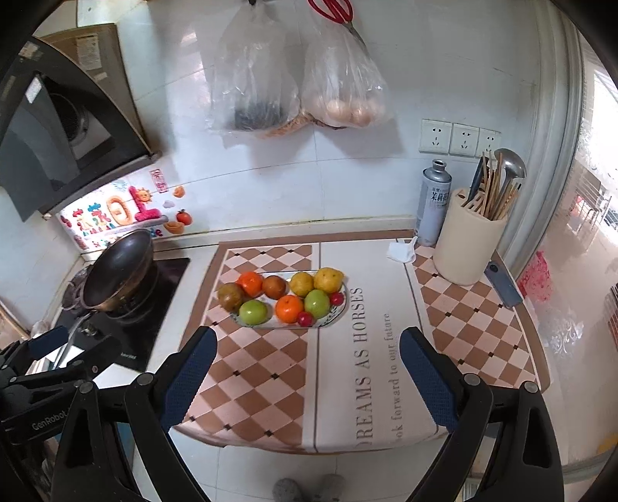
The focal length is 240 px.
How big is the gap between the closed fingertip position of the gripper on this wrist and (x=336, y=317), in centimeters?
37.0

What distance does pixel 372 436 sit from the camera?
1.071 feet

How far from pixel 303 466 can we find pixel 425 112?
1.40m

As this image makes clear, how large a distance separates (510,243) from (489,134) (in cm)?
33.8

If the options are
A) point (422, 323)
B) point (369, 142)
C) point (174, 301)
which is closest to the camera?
point (422, 323)

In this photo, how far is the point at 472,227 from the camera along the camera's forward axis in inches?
16.20

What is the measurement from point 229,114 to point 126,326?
639 mm

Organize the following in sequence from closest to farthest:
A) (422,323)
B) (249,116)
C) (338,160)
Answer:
1. (249,116)
2. (422,323)
3. (338,160)

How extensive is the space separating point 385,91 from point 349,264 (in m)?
0.43

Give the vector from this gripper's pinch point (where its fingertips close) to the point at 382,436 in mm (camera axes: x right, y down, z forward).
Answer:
(132, 270, 194)

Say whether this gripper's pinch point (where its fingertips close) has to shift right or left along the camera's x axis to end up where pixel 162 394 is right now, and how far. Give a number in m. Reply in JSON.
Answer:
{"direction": "left", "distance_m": 0.053}

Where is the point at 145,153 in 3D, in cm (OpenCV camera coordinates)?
(-40.1, -26.8, 44.3)

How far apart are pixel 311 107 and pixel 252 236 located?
17.25 inches

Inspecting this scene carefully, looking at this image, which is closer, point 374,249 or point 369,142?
point 369,142

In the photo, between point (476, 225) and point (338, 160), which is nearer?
point (476, 225)

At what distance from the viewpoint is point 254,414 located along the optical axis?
381mm

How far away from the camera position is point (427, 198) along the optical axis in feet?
1.75

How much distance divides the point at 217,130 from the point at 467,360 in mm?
678

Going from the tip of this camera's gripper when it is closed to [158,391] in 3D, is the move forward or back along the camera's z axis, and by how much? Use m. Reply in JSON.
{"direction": "back", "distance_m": 0.064}

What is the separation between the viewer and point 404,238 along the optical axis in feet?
2.19

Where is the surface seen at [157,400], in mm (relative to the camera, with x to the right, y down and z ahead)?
(-54, 50, 63)

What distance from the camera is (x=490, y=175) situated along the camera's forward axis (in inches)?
14.67

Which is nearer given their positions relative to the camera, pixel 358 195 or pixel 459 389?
pixel 459 389

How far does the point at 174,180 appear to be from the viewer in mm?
596

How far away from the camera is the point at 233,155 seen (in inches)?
21.65

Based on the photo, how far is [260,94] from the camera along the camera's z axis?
0.35 metres

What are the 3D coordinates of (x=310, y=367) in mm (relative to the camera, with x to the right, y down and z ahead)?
(6, 209, 441)
